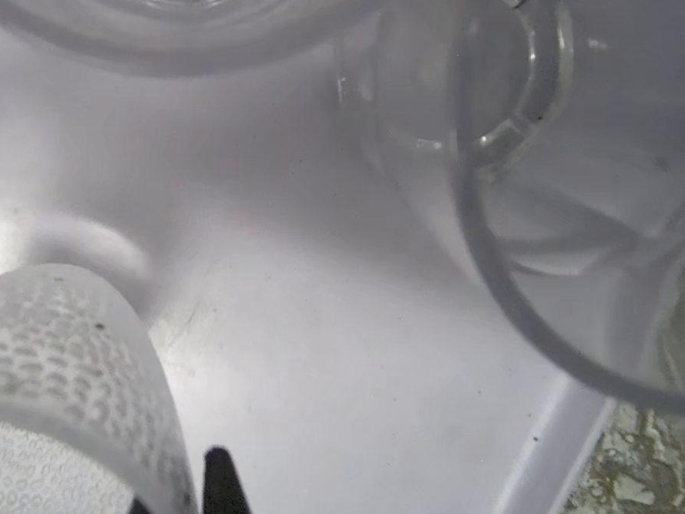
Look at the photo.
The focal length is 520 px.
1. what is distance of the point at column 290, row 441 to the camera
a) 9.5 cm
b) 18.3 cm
b)
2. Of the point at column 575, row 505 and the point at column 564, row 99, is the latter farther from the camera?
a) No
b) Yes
a)
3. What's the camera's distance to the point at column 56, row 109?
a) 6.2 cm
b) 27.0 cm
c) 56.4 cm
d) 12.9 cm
d)
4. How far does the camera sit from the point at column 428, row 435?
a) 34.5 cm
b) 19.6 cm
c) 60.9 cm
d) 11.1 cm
b)
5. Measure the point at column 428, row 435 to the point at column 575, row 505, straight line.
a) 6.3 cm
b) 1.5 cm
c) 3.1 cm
a)
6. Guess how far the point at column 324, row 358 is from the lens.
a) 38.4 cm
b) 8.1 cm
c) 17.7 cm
c)
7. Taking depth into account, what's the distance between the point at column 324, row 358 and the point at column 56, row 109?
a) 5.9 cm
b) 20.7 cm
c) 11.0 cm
c)
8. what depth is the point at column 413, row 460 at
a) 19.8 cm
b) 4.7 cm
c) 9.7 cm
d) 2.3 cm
a)
